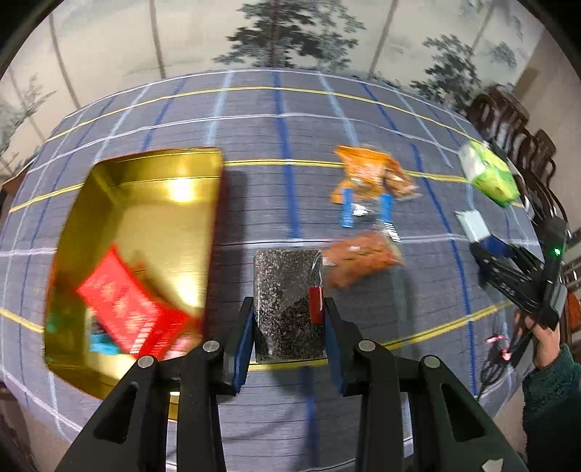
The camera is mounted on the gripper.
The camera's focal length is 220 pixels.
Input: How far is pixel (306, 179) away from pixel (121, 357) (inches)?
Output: around 10.8 in
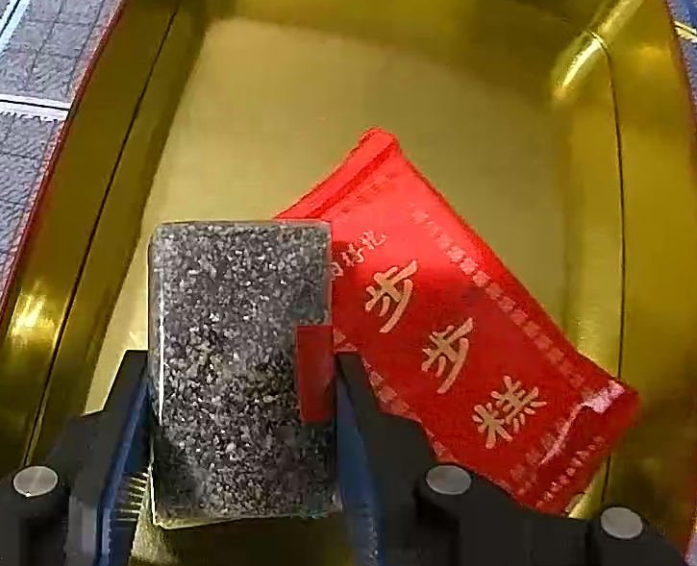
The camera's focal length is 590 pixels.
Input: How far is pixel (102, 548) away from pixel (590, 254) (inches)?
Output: around 7.0 in
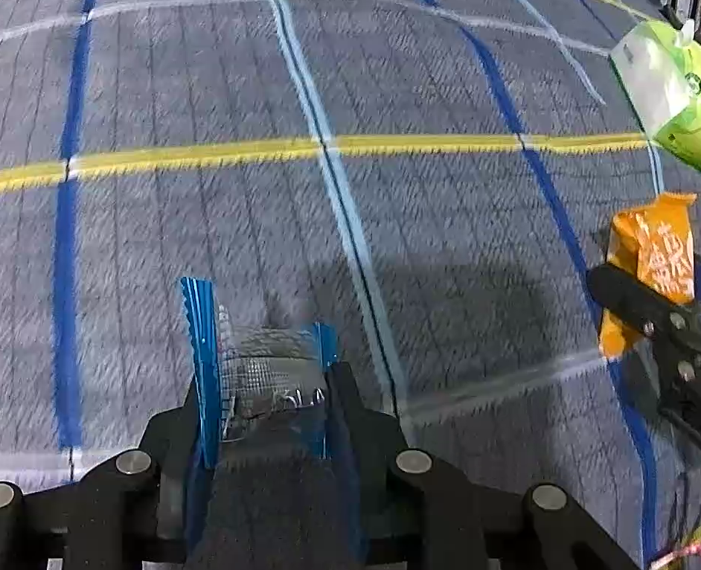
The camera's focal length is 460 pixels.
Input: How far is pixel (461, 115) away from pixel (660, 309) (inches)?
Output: around 5.0 in
